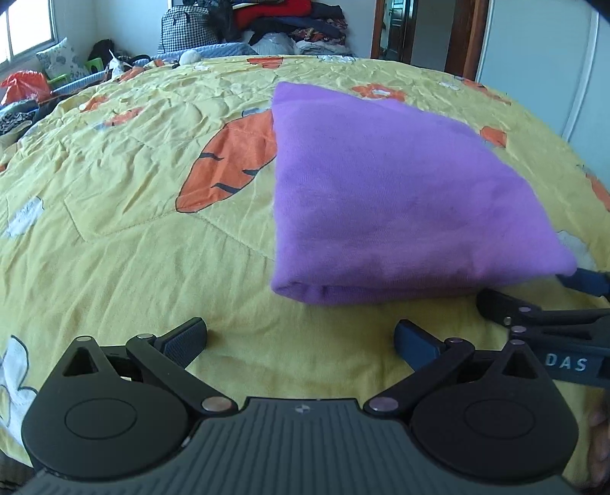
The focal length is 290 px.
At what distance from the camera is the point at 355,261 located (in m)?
0.139

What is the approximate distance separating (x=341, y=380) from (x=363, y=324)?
0.033 metres

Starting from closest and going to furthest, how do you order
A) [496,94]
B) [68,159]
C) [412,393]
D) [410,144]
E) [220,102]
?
1. [412,393]
2. [410,144]
3. [68,159]
4. [220,102]
5. [496,94]

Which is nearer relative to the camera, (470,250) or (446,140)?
(470,250)

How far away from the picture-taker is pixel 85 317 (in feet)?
0.463

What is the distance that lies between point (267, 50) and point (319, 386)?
202.9 centimetres

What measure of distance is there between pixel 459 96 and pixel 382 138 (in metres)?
0.425

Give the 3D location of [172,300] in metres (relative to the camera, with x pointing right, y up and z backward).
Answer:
(-0.077, -0.026, -0.155)

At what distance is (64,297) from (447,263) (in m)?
0.252

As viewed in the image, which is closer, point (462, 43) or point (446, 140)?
point (446, 140)

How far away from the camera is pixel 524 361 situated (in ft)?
0.225

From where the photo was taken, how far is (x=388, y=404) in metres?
0.061

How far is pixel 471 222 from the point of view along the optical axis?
179mm

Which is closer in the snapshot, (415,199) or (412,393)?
(412,393)

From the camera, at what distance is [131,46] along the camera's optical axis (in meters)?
1.766

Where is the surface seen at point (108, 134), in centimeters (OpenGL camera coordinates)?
(-27.4, 17.3, -30.7)

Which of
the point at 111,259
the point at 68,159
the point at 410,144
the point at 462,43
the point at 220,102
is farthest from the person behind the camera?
the point at 462,43

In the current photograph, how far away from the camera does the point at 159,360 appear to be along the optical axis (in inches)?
3.03

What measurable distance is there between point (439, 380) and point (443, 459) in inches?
1.23

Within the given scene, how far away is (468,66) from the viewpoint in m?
1.069

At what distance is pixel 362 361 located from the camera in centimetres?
13.2

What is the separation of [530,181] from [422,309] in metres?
0.264

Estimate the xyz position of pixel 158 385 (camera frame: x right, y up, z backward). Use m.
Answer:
(-0.043, -0.038, -0.070)
